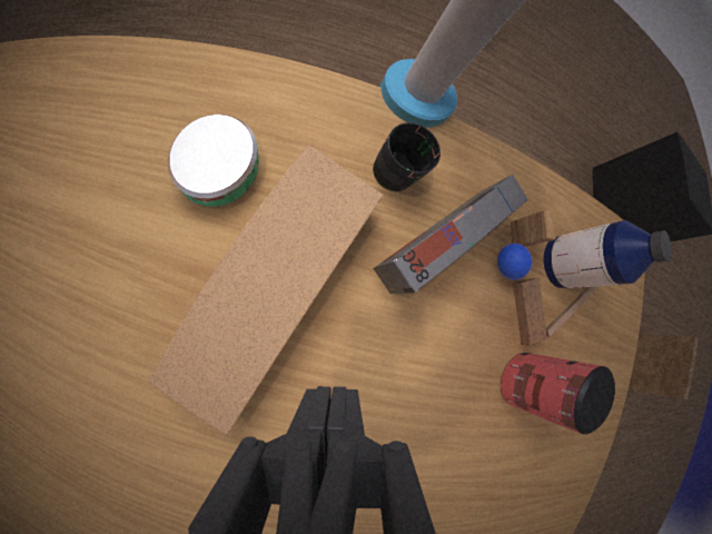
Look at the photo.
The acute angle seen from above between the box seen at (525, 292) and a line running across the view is 79 degrees.
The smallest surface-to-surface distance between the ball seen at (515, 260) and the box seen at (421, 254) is 3 centimeters.
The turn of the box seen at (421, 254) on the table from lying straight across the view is 35 degrees.
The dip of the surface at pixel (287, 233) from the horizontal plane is 0 degrees.
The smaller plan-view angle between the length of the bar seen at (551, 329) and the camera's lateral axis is 29 degrees.
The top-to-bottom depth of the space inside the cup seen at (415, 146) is 6 centimeters.
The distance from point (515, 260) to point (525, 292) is 5 centimeters.
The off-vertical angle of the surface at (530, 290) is 89 degrees.
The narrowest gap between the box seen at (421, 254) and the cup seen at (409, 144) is 4 centimeters.
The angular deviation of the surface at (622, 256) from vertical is 34 degrees.
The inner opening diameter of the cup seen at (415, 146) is 5 centimeters.
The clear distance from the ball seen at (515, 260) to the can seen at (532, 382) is 9 centimeters.
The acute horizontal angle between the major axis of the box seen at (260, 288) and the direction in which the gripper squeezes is 57 degrees.
